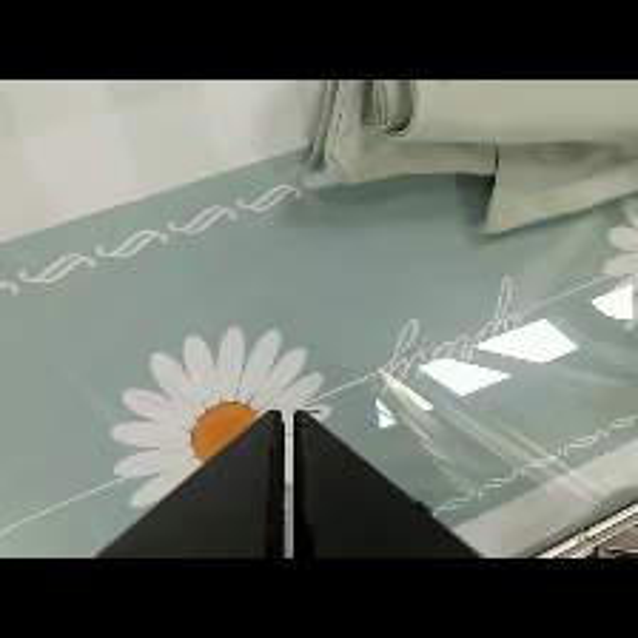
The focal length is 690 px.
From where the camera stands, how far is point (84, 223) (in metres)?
0.301

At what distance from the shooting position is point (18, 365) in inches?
12.22

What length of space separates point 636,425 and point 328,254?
273 mm

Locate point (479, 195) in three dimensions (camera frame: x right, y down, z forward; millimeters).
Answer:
(99, -73, 371)

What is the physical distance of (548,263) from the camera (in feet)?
1.320

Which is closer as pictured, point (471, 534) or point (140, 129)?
point (140, 129)

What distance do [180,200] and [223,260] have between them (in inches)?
1.39

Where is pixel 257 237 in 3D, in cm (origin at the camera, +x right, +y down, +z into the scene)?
(-1.9, -4.5, 33.2)

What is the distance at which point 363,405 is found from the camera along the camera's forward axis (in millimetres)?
387

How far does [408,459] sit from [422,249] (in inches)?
5.07

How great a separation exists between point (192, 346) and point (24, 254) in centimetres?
8.8

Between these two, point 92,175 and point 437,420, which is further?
point 437,420

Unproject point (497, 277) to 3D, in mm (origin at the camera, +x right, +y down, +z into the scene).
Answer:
(114, -30, 392)

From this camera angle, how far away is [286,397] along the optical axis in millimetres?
366

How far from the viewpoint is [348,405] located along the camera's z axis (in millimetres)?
383

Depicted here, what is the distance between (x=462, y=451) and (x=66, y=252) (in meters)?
0.262

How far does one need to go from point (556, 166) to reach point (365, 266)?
0.126 m

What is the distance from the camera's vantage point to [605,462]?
1.556 ft

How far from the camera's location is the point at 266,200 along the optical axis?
0.328m

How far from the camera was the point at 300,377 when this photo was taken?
14.39 inches
